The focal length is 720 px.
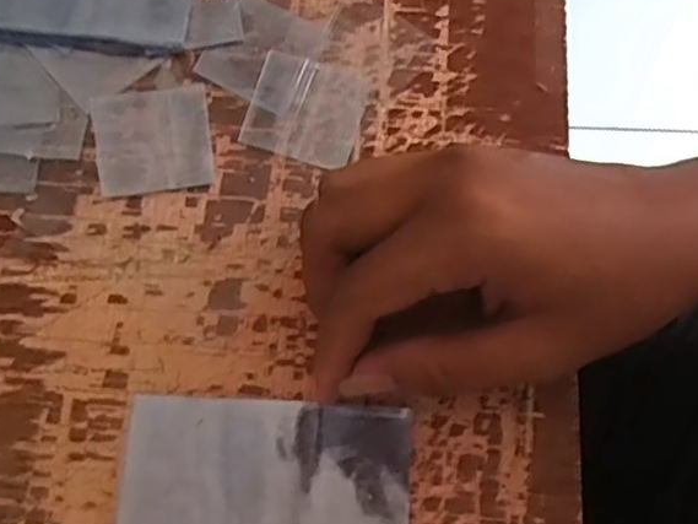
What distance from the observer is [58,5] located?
308mm

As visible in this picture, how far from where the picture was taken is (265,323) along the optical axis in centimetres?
28.8

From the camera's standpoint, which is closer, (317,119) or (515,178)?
(515,178)

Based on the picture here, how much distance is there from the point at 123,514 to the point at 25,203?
0.132 metres

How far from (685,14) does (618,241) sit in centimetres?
136.1

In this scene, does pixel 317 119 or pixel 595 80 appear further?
pixel 595 80

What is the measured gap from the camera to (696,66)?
1.466 metres

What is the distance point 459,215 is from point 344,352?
65 mm

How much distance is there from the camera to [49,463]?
276mm

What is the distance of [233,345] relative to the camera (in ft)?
0.937

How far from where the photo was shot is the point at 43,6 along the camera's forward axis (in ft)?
1.010

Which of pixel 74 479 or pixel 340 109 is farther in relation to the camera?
pixel 340 109

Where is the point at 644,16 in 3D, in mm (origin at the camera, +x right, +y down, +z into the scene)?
(576, -478, 1399)

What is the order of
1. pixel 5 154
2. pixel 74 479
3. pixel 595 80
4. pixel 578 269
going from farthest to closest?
pixel 595 80
pixel 5 154
pixel 74 479
pixel 578 269

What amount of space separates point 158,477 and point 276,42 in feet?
0.611

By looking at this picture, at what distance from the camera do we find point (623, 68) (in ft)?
4.909

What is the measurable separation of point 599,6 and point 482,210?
4.402ft

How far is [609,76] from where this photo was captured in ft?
4.966

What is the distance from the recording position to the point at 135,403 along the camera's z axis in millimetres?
280

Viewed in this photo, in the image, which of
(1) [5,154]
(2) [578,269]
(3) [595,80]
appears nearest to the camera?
(2) [578,269]

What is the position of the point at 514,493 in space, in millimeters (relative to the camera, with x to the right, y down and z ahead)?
(62, 87, 273)

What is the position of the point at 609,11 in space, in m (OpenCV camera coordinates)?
(0.507, -0.488, 1.400)

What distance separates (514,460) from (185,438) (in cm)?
12.4
